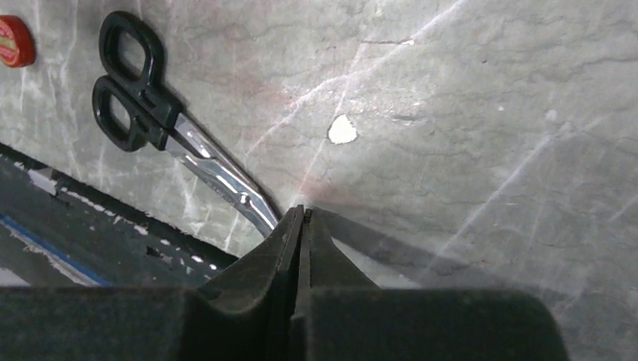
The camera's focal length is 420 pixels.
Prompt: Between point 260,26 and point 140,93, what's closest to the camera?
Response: Point 260,26.

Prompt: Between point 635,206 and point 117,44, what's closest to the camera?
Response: Point 635,206.

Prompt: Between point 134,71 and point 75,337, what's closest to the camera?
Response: Point 75,337.

